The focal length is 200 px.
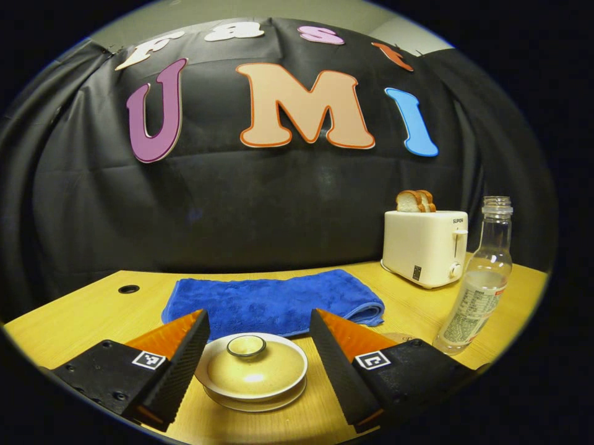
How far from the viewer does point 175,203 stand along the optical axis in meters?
0.41

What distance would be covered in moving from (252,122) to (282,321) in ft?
1.51

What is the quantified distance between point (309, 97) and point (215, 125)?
25.7cm

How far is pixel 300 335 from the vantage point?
0.21 metres

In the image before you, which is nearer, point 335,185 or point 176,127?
point 176,127

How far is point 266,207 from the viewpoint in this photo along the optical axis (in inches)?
17.71

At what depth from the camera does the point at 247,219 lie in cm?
44.8

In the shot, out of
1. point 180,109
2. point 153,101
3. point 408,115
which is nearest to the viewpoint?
point 180,109

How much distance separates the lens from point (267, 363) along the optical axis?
104 millimetres

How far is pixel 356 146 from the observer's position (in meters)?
0.47

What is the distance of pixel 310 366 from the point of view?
6.07 inches

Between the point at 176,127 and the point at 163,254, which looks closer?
the point at 176,127

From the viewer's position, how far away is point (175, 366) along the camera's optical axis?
2.23 inches

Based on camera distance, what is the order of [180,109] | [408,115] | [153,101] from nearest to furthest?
[180,109] → [153,101] → [408,115]

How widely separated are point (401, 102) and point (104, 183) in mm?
987

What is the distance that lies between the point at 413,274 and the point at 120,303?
0.58 meters

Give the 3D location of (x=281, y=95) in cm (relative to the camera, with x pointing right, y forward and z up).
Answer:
(-2.1, 40.9, 37.0)

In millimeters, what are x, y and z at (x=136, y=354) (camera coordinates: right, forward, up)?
(-72, 49, -73)

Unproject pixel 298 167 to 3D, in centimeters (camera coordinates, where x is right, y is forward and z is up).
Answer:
(0.7, 44.8, 14.5)

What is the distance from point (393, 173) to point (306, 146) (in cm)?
25.7

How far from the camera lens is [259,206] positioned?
447 millimetres

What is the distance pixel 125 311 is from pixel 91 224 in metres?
0.38
